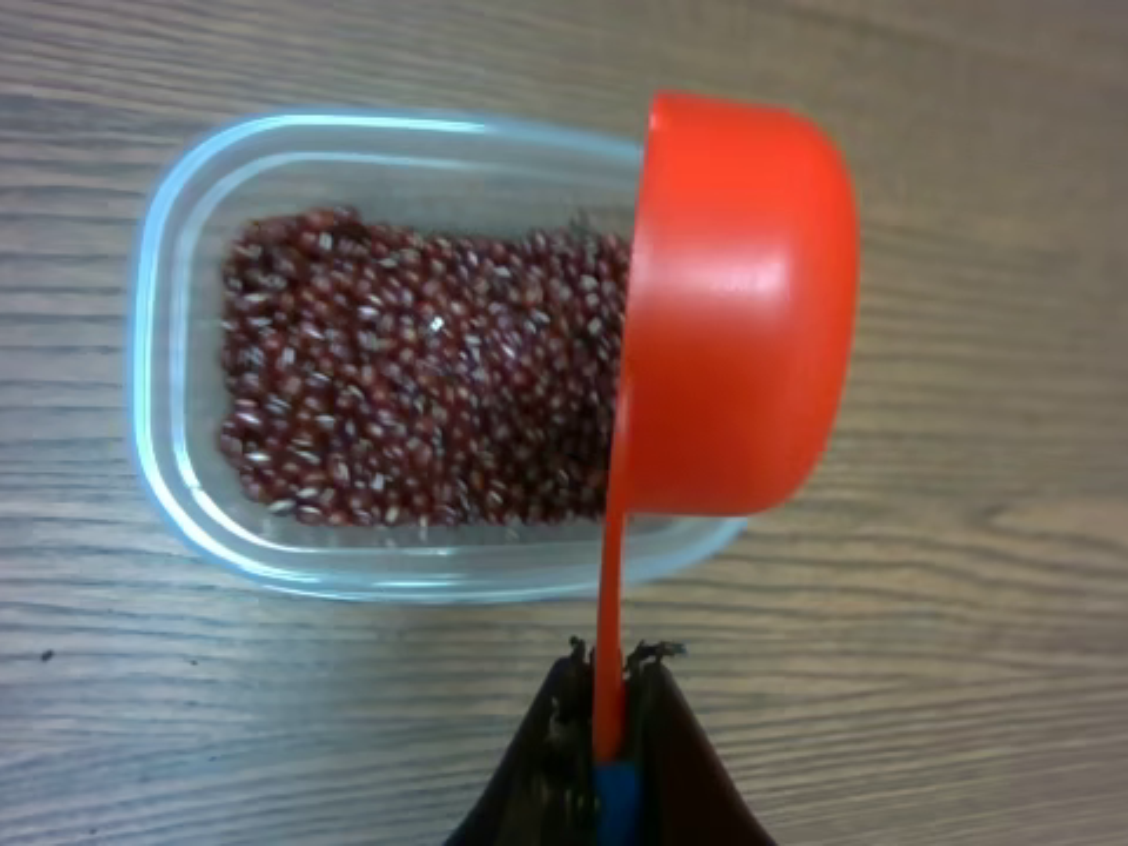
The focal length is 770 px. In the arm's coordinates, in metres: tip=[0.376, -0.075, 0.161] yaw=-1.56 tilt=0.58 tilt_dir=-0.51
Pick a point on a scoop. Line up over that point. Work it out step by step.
Scoop: at (746, 219)
Where the gripper would land: (505, 588)
Offset right in the image ≈ 0.016 m
Offset up in the image ≈ 0.062 m
Image right, in the arm's axes = (cos(yaw), sin(yaw)) = (cos(-1.56), sin(-1.56)) = (0.011, -1.000)
Image up, in the arm's axes = (-sin(yaw), cos(yaw)) = (1.000, 0.011)
Move = offset right × image right + offset up × image up = 0.016 × (0.011, -1.000) + 0.062 × (1.000, 0.011) = (0.062, -0.015) m
Target = tip + move = (0.376, -0.075) + (0.062, -0.015) = (0.438, -0.090) m
Length of the move = √(0.062² + (-0.015)²) = 0.064 m
Lined up before the move (within 0.02 m)? 0.064 ≥ 0.02, so no
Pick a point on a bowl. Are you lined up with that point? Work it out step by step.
Bowl: at (485, 175)
Where the gripper would land: (505, 588)
Offset right in the image ≈ -0.006 m
Offset up in the image ≈ 0.107 m
Image right, in the arm's axes = (cos(yaw), sin(yaw)) = (cos(-1.56), sin(-1.56)) = (0.011, -1.000)
Image up, in the arm's axes = (-sin(yaw), cos(yaw)) = (1.000, 0.011)
Move = offset right × image right + offset up × image up = -0.006 × (0.011, -1.000) + 0.107 × (1.000, 0.011) = (0.107, 0.007) m
Target = tip + move = (0.376, -0.075) + (0.107, 0.007) = (0.483, -0.068) m
Length of the move = √(0.107² + 0.007²) = 0.107 m
Lined up (within 0.02 m)? 0.107 ≥ 0.02, so no
